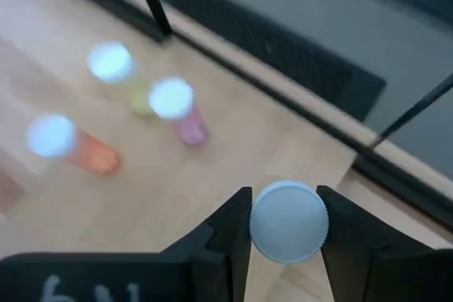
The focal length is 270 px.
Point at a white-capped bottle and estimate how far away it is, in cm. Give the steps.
Pixel: (288, 222)
Edge pixels: (288, 181), (288, 263)
Apparent size = 263 − 181 = 82 px
Actual size ≈ 2.6 cm
Distance = focal length × actual size ÷ apparent size = 270 × 2.6 ÷ 82 = 8.6 cm
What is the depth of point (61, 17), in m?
0.323
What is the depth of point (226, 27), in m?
0.642
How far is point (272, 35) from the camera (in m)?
0.633
